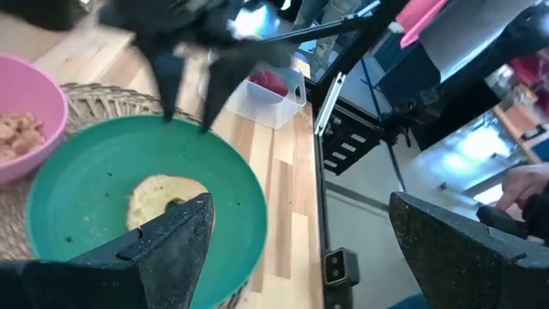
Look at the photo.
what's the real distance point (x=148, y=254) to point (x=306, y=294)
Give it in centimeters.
37.7 centimeters

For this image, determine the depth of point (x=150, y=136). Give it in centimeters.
36.7 centimeters

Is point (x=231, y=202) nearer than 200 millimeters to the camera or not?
Nope

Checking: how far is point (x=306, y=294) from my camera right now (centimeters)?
39.0 centimeters

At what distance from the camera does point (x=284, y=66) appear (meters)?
0.232 meters

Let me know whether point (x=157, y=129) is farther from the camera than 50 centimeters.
Nope

